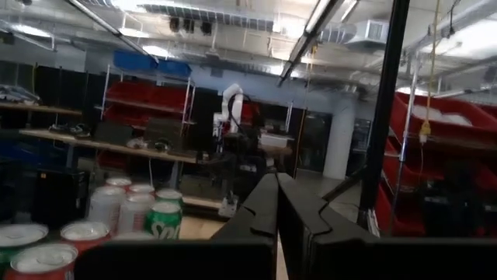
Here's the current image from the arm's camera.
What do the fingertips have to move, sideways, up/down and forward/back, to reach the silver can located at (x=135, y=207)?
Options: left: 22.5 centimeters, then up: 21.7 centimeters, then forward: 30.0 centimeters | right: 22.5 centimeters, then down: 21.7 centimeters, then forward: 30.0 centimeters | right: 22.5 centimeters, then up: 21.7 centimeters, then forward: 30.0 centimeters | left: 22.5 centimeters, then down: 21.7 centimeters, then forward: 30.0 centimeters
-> left: 22.5 centimeters, then down: 21.7 centimeters, then forward: 30.0 centimeters
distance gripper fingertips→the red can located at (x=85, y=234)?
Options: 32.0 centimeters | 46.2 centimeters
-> 32.0 centimeters
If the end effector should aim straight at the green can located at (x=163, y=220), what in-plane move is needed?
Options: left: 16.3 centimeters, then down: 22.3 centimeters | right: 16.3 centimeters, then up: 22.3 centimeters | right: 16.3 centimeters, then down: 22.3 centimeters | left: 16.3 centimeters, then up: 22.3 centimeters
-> left: 16.3 centimeters, then down: 22.3 centimeters
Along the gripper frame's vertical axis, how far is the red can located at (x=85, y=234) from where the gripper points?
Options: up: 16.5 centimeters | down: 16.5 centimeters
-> down: 16.5 centimeters
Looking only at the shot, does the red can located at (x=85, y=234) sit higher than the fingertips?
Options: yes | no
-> no
